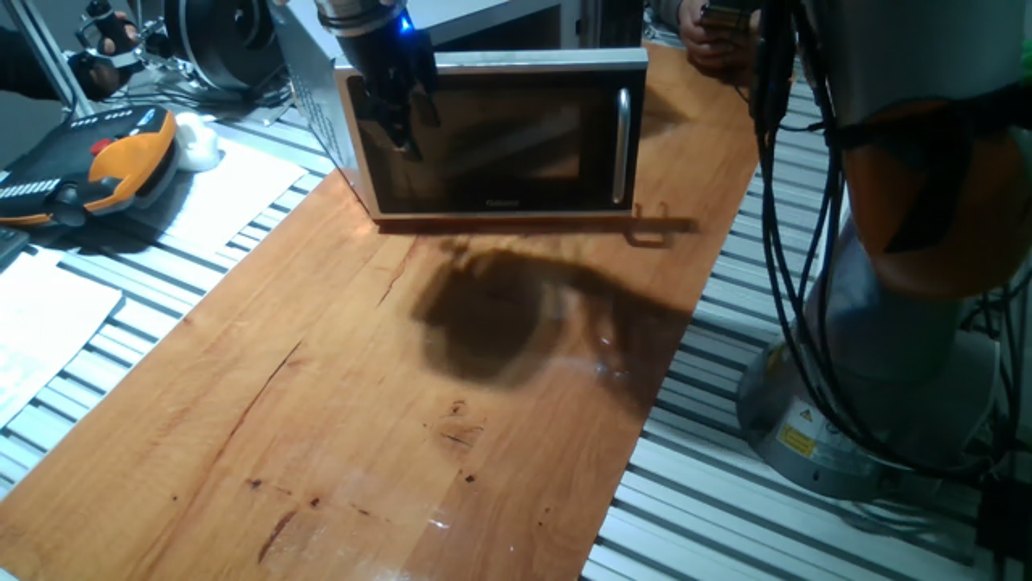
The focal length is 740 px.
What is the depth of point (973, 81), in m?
0.449
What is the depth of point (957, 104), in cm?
45.5
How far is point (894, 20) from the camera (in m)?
0.451
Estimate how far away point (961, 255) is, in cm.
48.4
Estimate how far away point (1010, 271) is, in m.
0.485
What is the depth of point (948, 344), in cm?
65.2
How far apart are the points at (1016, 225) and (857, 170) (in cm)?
10.1
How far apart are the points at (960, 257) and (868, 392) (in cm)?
22.2
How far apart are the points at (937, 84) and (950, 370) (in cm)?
31.0
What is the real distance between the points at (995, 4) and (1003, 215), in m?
0.128
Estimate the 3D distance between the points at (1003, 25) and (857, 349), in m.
0.309
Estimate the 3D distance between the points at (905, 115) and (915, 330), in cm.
16.5
